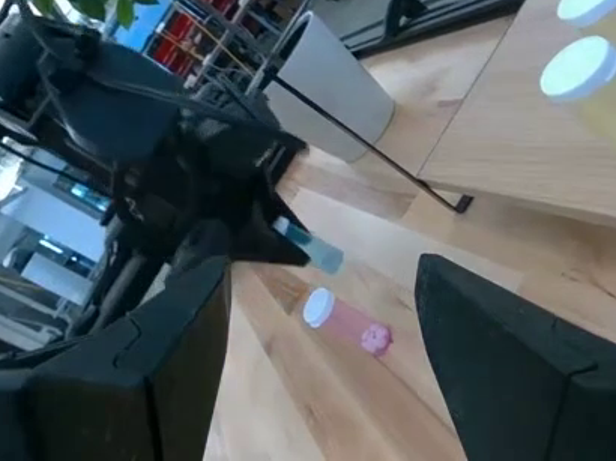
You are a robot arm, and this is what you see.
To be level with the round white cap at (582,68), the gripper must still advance 9.0 centimetres.
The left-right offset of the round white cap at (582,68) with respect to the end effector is 10.1 centimetres to the right.
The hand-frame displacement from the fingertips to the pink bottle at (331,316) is 2.3 centimetres to the right, 13.8 centimetres down and 18.7 centimetres forward.
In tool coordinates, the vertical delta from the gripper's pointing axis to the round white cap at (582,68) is 3.7 centimetres up.
